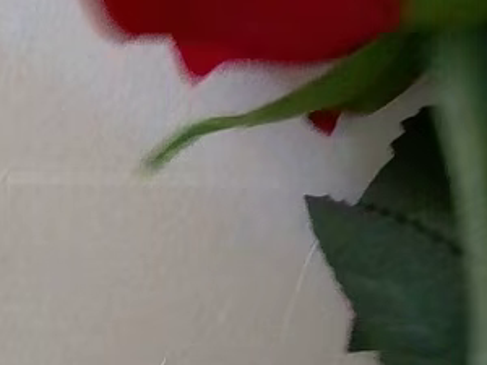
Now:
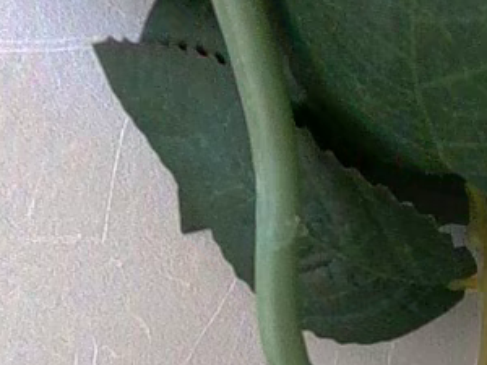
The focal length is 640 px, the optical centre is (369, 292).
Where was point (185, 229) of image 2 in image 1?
[354, 347]
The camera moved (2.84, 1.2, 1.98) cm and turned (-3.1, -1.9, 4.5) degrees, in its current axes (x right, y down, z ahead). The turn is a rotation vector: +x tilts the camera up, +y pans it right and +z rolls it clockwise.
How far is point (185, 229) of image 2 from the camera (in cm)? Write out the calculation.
Match in image 1: (354, 347)
Lens distortion: small
Without the rotation = (354, 347) rotated by (3.1, 1.9, -4.5) degrees = (378, 312)
Disparity in x = 378 − 185 = 193 px
Pixels from centre = 378 − 369 = 9 px
Depth = (focal length × move right − pixels from centre × move ahead) ÷ disparity = (640 × 2.84 − 9 × 1.98) ÷ 193 = (1817.6 − 17.82) ÷ 193 = 1799.78 ÷ 193 = 9.3 cm
